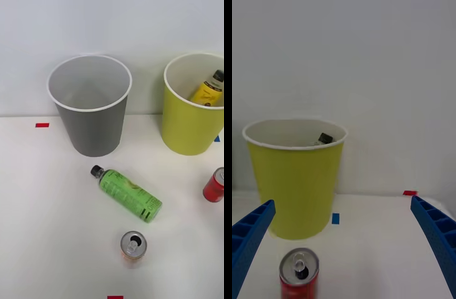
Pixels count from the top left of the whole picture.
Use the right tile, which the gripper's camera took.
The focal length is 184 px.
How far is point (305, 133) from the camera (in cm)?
47.0
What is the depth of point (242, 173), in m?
0.515
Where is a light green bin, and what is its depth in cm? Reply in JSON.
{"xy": [297, 187], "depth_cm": 33.1}
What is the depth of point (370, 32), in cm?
39.2
